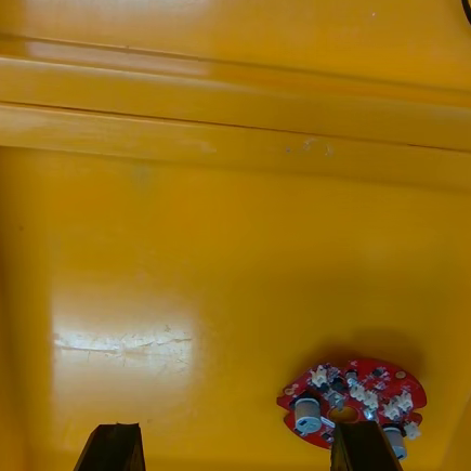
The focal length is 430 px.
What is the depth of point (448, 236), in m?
0.240
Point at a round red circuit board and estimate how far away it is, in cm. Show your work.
Pixel: (386, 393)
Edges: (287, 410), (424, 393)
Apparent size = sqrt((424 - 287)^2 + (410 - 393)^2) = 138 px
Real size ≈ 8.7 cm
Depth = focal length * real size / apparent size = 430 * 8.7 / 138 = 27.1 cm
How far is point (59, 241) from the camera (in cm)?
23.4
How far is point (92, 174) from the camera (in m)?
0.220
